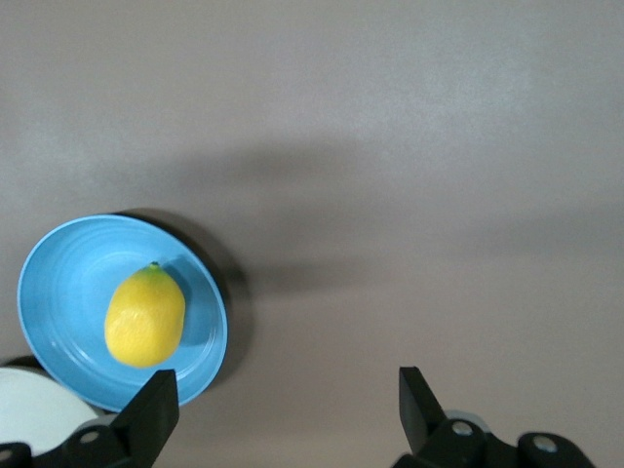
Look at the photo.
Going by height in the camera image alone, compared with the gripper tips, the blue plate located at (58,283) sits higher.
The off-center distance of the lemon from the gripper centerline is 12.3 cm left.
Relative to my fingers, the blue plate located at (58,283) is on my left.
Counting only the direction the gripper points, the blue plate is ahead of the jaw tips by 19.2 cm.
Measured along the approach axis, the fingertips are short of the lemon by 13.6 cm.
